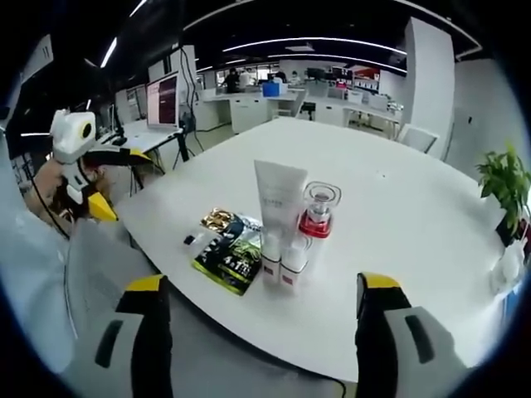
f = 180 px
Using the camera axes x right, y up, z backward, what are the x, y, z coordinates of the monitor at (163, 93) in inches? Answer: [-16.2, 17.2, -21.1]
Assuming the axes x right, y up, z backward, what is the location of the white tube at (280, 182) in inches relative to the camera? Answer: [0.7, 0.7, -7.2]
